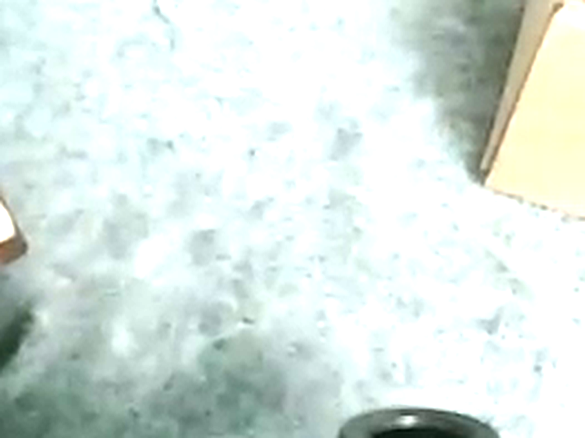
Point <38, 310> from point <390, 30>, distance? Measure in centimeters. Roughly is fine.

Approx. 10 cm.

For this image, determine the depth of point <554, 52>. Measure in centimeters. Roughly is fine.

Approx. 17 cm.

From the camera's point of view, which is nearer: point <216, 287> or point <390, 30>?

Point <216, 287>.

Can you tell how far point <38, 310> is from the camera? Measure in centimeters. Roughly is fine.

Approx. 18 cm.

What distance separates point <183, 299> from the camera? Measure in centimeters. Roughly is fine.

Approx. 19 cm.

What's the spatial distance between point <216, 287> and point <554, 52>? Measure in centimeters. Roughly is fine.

Approx. 7 cm.

